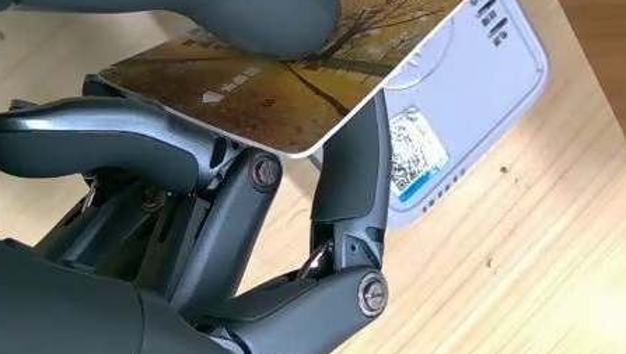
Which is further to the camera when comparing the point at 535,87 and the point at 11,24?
the point at 535,87

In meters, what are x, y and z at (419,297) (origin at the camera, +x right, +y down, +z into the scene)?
(0.041, 0.047, 0.233)

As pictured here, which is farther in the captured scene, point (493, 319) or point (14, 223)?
point (493, 319)

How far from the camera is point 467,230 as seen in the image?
23.5cm

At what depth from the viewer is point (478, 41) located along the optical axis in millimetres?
191

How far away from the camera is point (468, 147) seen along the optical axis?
0.197 metres

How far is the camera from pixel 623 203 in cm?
26.6

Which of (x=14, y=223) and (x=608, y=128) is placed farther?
(x=608, y=128)

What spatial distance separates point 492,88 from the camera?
0.643ft

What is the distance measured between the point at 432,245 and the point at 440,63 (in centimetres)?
7.6

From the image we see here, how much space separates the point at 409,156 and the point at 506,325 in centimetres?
10.7

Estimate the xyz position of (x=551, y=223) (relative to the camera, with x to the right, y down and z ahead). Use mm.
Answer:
(101, 20, 252)

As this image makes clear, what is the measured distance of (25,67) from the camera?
6.52 inches

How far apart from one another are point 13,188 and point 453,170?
0.133m

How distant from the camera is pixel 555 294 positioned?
261mm

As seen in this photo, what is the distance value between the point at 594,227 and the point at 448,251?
0.077 metres

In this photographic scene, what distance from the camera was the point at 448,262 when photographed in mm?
235

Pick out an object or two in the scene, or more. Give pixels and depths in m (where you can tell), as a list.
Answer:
- reader (455,114): 0.193 m
- card (371,44)
